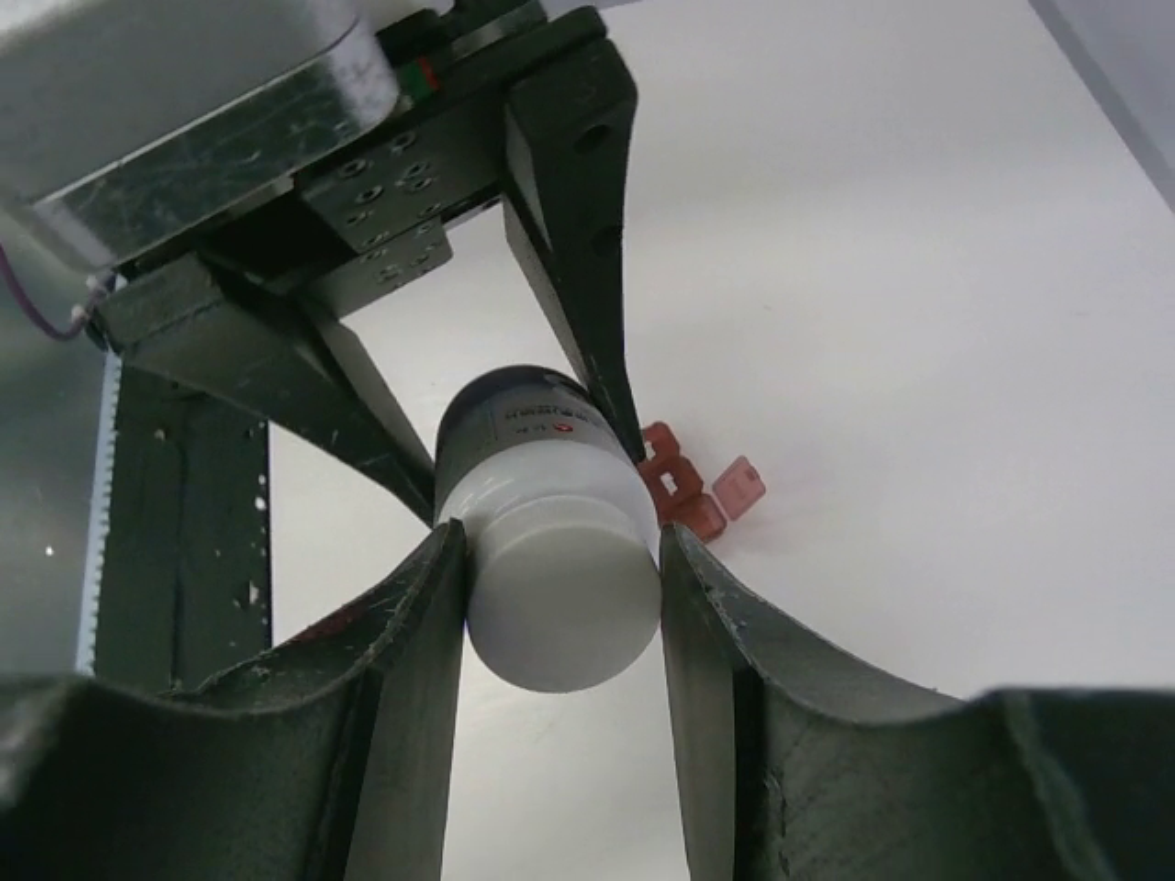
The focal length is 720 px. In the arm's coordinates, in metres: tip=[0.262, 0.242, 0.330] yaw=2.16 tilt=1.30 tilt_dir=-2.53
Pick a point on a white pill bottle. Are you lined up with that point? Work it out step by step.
White pill bottle: at (537, 476)
Spot straight below the gripper: (569, 544)
Error right in the image ≈ -0.007 m
Error up in the image ≈ 0.012 m
Image right, in the arm's axes = (cos(yaw), sin(yaw)) = (cos(2.16), sin(2.16)) = (-0.556, 0.831)
Image up, in the arm's axes = (-sin(yaw), cos(yaw)) = (-0.831, -0.556)
Move = error right × image right + error up × image up = -0.007 × (-0.556, 0.831) + 0.012 × (-0.831, -0.556) = (-0.006, -0.012) m
Target = tip + move = (0.262, 0.242) + (-0.006, -0.012) = (0.256, 0.230) m
Length of the move = √((-0.006)² + (-0.012)²) = 0.013 m
Lined up (within 0.02 m)? 0.013 < 0.02, so yes
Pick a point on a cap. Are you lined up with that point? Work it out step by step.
Cap: at (564, 601)
Spot straight below the gripper: (569, 544)
Error right in the image ≈ -0.001 m
Error up in the image ≈ -0.014 m
Image right, in the arm's axes = (cos(yaw), sin(yaw)) = (cos(2.16), sin(2.16)) = (-0.556, 0.831)
Image up, in the arm's axes = (-sin(yaw), cos(yaw)) = (-0.831, -0.556)
Move = error right × image right + error up × image up = -0.001 × (-0.556, 0.831) + (-0.014) × (-0.831, -0.556) = (0.012, 0.007) m
Target = tip + move = (0.262, 0.242) + (0.012, 0.007) = (0.274, 0.249) m
Length of the move = √(0.012² + 0.007²) = 0.014 m
Lined up (within 0.02 m)? 0.014 < 0.02, so yes
